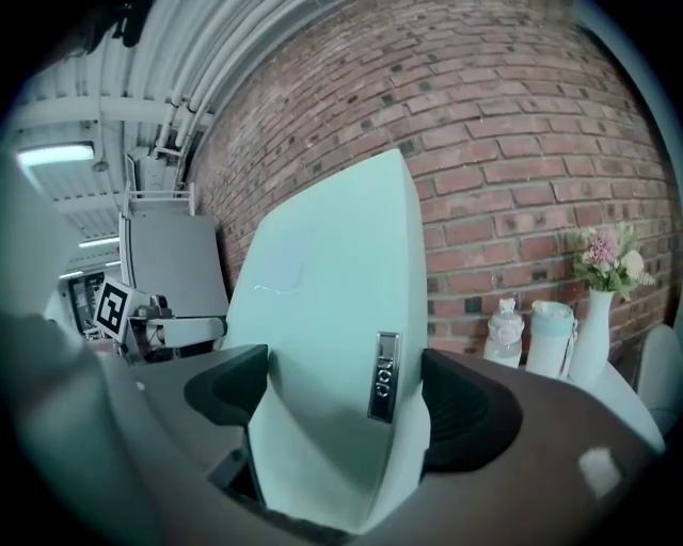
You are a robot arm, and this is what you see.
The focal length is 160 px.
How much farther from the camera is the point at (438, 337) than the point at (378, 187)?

25.4 cm

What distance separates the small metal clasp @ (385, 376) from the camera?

7.0 cm

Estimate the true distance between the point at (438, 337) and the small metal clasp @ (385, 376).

39.0 cm

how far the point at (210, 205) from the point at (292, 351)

141.8 cm

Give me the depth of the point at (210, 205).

96.9 cm

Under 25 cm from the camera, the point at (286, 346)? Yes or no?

yes

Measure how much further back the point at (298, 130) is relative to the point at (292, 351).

36.9 cm

